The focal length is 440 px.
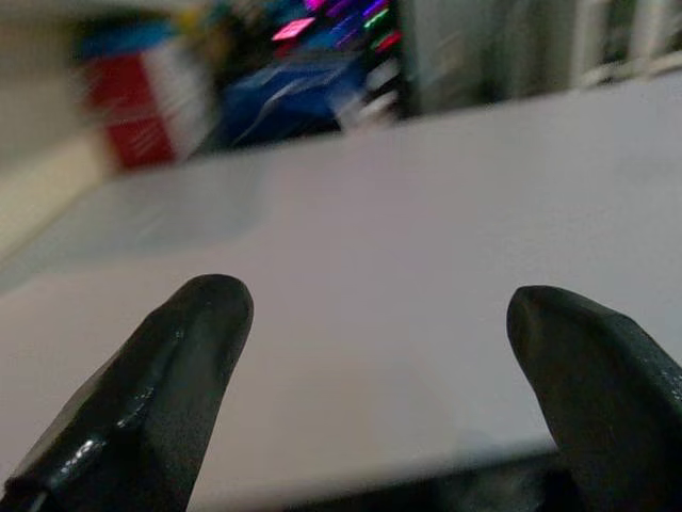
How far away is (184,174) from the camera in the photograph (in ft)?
2.564

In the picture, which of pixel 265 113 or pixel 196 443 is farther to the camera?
pixel 265 113

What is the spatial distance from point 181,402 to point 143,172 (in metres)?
0.827

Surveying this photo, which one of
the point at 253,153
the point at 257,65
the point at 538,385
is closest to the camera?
the point at 538,385

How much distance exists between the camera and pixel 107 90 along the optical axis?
32.84 inches

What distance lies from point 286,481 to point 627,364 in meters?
0.169

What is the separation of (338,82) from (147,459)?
91.2 centimetres

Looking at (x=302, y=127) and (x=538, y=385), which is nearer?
(x=538, y=385)

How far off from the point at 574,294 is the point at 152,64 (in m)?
0.928

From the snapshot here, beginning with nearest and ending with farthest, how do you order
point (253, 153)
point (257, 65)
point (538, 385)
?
point (538, 385) → point (253, 153) → point (257, 65)

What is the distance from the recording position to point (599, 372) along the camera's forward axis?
7.1cm

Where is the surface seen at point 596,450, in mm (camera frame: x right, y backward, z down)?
(42, -73, 33)

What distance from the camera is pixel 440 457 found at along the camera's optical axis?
0.631 ft

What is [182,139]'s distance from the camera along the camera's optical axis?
0.875 m

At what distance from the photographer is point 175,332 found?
0.232 feet

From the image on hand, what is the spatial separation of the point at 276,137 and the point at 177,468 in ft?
3.042

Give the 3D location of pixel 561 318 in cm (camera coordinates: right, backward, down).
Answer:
(4.2, -8.5, 1.2)

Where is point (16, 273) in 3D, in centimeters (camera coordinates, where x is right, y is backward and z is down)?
(-36.0, -46.7, 1.8)

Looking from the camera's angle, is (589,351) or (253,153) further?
(253,153)

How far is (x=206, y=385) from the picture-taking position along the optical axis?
78 mm

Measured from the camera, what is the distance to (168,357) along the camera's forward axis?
0.066 metres

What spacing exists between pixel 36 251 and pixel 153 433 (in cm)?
57.8

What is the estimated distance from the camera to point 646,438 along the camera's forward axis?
0.062m
